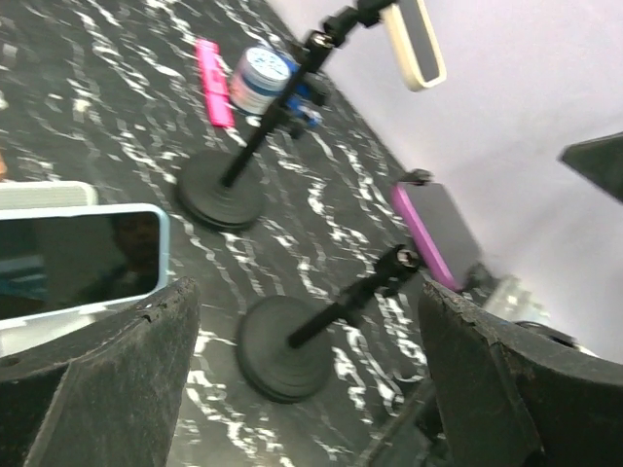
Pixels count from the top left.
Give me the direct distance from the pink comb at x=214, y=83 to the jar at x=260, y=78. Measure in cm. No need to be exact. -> 7
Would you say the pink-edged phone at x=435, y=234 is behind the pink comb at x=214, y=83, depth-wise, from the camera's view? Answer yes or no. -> No.
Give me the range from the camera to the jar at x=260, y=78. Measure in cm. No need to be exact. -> 57
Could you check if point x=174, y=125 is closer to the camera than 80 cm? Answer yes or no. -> Yes.
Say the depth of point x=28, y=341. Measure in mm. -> 323
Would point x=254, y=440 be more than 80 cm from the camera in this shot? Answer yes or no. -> No.
